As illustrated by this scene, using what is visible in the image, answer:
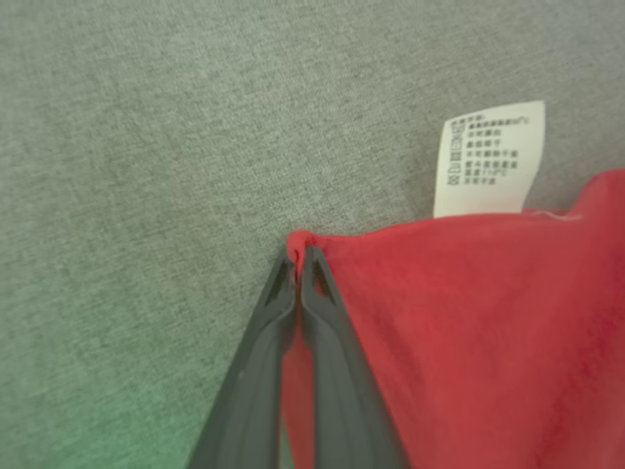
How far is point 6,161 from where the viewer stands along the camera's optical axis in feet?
0.26

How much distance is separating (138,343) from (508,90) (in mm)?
149

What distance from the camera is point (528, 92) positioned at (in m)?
0.12

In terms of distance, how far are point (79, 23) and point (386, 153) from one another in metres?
0.10

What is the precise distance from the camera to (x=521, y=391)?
99 mm

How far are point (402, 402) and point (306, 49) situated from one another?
11.5 centimetres

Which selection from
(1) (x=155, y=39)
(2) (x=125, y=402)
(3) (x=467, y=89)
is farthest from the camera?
(3) (x=467, y=89)

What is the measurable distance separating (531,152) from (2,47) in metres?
0.15

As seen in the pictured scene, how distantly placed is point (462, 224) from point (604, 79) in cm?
10.3

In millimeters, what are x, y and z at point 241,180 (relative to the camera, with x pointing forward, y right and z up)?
(91, -20, 16)

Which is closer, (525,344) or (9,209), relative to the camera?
(9,209)

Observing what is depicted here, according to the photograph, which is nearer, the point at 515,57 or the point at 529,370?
the point at 529,370

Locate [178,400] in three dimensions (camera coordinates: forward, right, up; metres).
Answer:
(0.078, -0.035, -0.043)

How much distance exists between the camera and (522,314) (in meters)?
0.10

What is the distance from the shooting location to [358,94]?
106 millimetres

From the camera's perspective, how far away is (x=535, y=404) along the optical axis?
0.327 ft

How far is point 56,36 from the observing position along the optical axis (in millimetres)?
90

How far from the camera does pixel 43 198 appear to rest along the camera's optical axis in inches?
3.11

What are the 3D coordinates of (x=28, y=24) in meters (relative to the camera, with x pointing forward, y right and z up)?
(0.089, -0.085, 0.064)

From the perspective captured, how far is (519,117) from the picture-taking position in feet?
0.29

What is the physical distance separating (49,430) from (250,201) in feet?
0.26

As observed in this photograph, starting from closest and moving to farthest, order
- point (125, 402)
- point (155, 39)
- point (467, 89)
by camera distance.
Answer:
point (125, 402)
point (155, 39)
point (467, 89)

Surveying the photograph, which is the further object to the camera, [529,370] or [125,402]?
[529,370]
